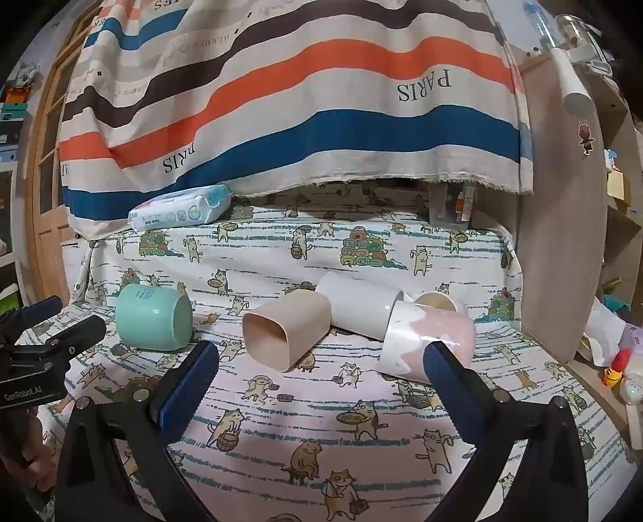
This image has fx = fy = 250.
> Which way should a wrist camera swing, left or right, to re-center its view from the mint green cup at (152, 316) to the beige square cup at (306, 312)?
Right
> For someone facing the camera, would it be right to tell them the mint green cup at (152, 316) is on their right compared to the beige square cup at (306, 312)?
Yes
